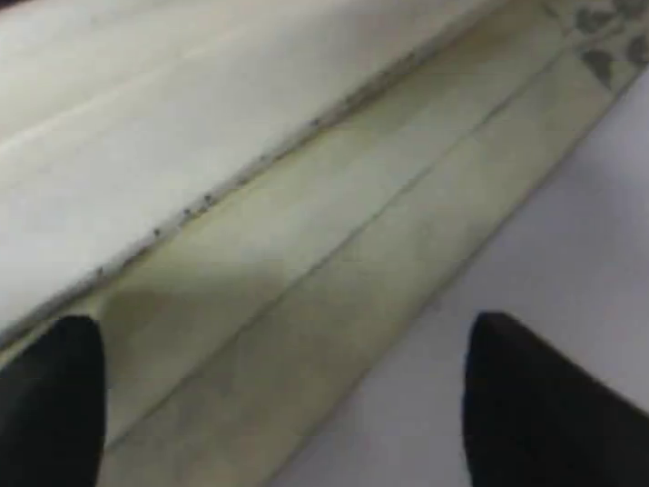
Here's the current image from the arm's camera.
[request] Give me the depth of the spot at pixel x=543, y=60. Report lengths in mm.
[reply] 158 mm.
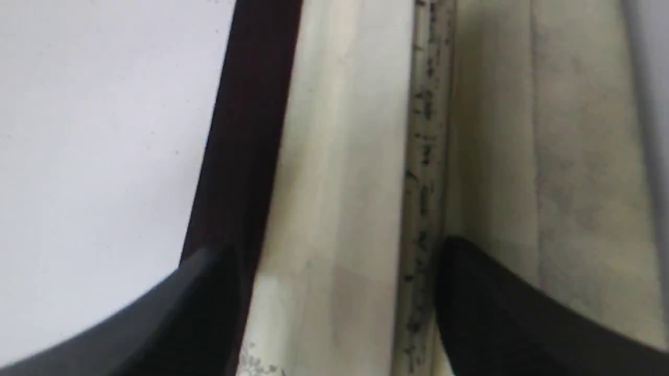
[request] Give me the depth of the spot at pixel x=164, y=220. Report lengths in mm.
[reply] 158 mm.
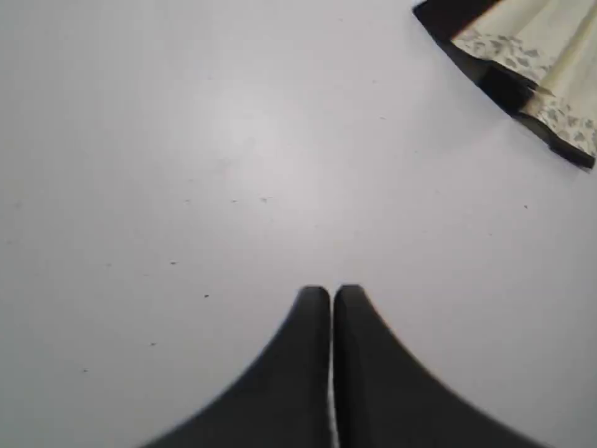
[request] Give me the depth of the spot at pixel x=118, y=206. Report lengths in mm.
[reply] 279 mm.
